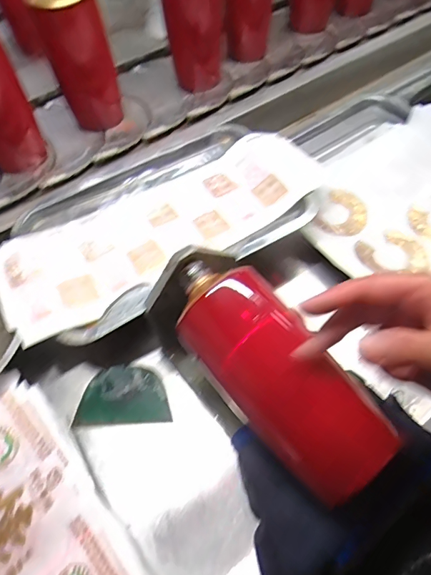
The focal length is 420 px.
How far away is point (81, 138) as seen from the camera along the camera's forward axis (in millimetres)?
617

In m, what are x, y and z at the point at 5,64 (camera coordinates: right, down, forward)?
(-0.243, -0.259, 0.500)

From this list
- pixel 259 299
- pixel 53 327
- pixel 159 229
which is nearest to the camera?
pixel 259 299

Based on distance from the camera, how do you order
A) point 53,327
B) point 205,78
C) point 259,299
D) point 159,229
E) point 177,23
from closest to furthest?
point 259,299 < point 53,327 < point 159,229 < point 177,23 < point 205,78

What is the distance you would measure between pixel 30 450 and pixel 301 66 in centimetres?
66.2

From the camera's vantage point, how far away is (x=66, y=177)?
1.874 feet

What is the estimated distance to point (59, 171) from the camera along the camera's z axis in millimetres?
578

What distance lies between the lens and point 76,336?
0.402 meters

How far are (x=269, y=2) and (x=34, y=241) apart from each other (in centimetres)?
50.3

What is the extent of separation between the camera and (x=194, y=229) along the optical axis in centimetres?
46.7

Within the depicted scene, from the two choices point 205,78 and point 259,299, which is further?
point 205,78

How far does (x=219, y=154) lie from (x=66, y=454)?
1.246 feet

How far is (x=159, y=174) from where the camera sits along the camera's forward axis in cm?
52.9

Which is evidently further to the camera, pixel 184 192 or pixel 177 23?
pixel 177 23

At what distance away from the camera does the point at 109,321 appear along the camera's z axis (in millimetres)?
413

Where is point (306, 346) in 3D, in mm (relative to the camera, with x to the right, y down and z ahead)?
(62, 40, 283)

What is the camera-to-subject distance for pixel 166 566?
1.137 ft

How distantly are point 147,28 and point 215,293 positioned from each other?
24.67 inches

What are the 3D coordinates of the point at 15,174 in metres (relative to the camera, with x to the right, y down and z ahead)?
(-0.271, -0.155, 0.588)

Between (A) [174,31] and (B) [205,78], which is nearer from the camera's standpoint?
(A) [174,31]

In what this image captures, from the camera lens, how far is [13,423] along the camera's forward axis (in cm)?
39.7

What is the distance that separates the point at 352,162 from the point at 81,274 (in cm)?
41.8

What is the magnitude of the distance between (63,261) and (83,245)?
0.091 ft
